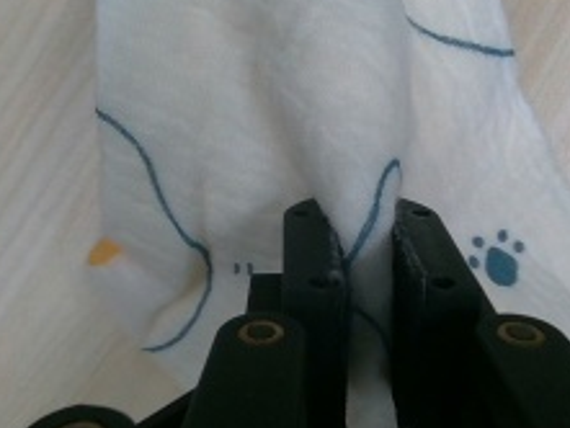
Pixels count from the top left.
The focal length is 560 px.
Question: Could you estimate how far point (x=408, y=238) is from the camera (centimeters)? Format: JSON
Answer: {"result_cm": 8.7}

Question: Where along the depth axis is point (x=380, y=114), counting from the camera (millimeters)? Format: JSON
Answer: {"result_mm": 87}

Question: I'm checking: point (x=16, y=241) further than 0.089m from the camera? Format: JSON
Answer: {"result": true}

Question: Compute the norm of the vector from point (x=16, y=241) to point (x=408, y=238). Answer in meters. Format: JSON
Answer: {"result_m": 0.121}

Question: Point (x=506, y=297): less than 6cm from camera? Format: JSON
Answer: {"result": false}

